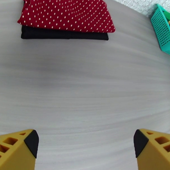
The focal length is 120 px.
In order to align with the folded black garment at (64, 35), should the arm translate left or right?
Left.
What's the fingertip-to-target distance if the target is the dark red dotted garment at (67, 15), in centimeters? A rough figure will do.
26 centimetres.
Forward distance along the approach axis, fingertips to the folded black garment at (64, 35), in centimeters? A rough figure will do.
22 centimetres.
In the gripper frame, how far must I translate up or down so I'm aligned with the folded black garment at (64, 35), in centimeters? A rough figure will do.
Up: 6 centimetres.
